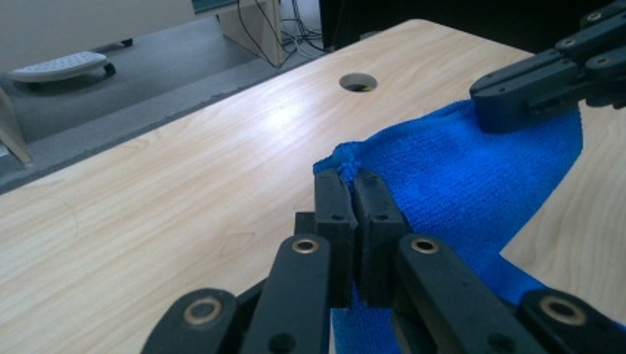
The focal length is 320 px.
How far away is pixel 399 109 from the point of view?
371 millimetres

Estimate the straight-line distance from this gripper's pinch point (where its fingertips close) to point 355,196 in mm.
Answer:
17

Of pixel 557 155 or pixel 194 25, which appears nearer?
pixel 557 155

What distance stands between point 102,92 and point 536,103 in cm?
180.0

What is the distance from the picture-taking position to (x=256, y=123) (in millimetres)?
358

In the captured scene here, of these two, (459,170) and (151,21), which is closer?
(459,170)

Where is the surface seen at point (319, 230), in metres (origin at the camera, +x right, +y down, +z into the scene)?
(0.001, 0.013, 0.078)

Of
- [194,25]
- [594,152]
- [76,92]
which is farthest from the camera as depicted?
[194,25]

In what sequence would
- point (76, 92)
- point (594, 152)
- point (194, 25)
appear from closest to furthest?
point (594, 152)
point (76, 92)
point (194, 25)

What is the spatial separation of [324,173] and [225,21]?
6.727 feet

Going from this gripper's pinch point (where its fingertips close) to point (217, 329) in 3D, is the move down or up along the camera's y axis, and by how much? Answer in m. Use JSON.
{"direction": "down", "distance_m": 0.017}

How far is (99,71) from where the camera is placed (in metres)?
1.645

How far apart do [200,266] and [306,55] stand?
66.38 inches

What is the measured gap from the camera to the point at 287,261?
0.214 ft

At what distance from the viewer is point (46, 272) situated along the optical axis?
23.3 cm

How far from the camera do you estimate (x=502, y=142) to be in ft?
0.492

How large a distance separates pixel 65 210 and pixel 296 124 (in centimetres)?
22.7

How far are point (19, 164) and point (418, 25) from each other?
4.657ft

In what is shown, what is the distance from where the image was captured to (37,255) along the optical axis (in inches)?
9.55

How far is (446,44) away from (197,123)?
0.390m

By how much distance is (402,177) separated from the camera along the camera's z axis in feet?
0.383

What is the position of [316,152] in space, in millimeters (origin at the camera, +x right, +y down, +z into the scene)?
(3, -24, 321)

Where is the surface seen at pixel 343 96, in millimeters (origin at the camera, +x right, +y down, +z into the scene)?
(36, -99, 392)

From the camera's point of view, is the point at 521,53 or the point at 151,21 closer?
the point at 521,53

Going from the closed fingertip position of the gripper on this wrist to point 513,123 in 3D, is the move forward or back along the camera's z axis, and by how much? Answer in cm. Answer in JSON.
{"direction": "forward", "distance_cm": 3.6}

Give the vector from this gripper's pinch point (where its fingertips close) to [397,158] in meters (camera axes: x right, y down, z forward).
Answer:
(0.022, -0.014, 0.007)

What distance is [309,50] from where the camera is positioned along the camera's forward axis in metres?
1.789
